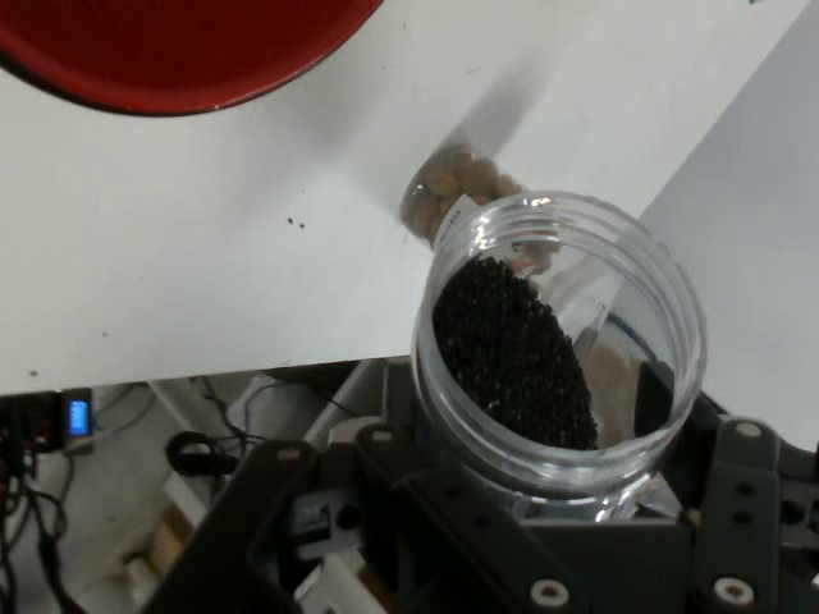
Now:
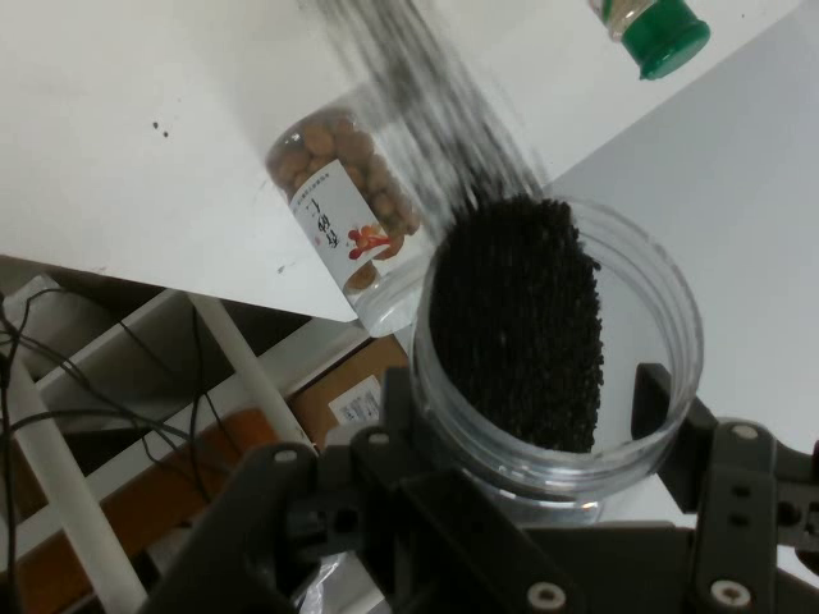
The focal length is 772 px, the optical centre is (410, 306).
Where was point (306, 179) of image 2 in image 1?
[440, 222]
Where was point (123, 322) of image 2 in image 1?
[334, 400]
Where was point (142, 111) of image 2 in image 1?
[276, 213]
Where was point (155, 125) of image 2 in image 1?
[290, 221]
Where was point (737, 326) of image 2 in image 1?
out of view
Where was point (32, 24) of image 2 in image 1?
[159, 172]
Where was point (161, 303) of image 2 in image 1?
[361, 375]
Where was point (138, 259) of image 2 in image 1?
[317, 342]
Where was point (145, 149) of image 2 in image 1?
[289, 244]
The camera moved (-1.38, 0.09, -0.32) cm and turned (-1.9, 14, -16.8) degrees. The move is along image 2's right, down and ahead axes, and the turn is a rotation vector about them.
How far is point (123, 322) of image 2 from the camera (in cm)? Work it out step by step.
Match in image 1: (334, 400)
Lens distortion: small
With the camera's turn undone = (334, 400) rotated by (1.9, -14, 16.8) degrees = (116, 323)
Disparity in x = 116 - 123 = -7 px, too small to triangulate
Depth ≈ 128.3 cm
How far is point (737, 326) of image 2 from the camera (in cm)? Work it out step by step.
Match in image 1: out of view, so can't triangulate
Depth ≈ 87.1 cm
